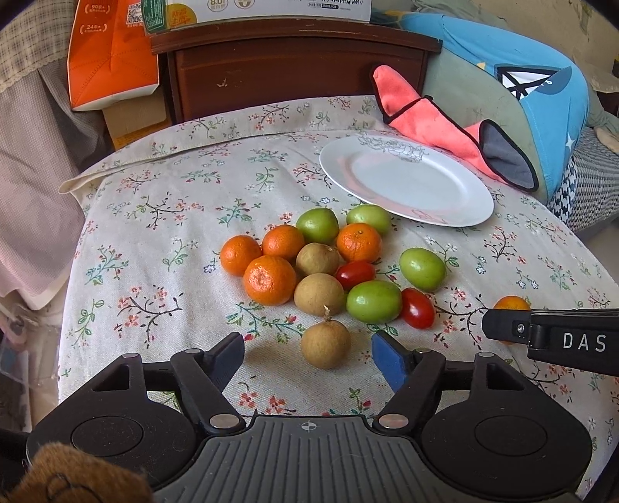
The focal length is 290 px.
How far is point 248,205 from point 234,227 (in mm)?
36

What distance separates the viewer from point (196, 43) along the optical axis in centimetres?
27.4

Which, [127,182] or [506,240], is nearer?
[506,240]

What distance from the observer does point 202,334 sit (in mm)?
171

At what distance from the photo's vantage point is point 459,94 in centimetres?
40.2

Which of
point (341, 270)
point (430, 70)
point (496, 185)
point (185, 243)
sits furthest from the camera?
point (430, 70)

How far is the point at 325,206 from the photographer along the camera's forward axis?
10.49 inches

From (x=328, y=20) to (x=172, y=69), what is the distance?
0.772 feet

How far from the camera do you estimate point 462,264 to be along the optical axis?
0.22 metres

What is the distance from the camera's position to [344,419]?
0.06 m

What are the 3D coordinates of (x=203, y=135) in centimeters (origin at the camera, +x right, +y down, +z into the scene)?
(-14.7, -18.2, 34.9)

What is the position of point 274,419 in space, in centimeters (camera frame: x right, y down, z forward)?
(-0.8, 3.6, 6.2)

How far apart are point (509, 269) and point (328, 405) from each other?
0.20 m

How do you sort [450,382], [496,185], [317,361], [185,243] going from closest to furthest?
[450,382] < [317,361] < [185,243] < [496,185]

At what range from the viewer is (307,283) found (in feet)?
0.57

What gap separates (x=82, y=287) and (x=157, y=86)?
37.0cm

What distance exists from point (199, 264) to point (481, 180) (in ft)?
1.24

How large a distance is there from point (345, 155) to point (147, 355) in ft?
0.95

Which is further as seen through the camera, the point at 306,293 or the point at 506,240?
the point at 506,240

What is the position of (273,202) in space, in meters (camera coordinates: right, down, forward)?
(-0.035, -0.061, 0.266)

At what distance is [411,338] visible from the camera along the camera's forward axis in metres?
0.17

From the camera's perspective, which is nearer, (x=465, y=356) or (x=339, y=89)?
(x=465, y=356)

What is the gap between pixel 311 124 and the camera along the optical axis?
0.41 m
